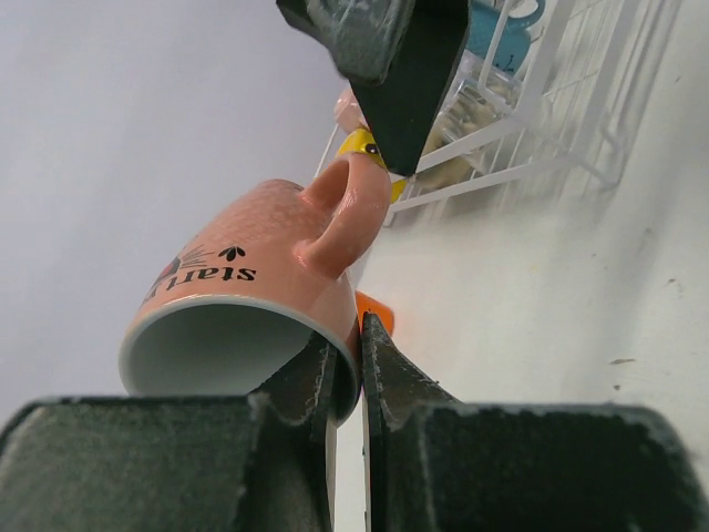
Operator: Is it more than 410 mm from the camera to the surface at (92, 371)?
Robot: Yes
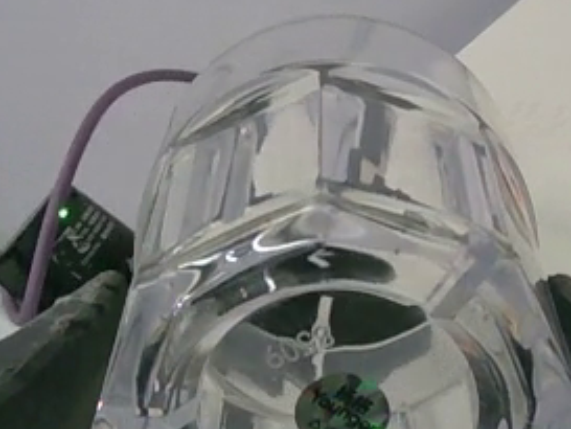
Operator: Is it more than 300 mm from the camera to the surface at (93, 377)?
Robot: No
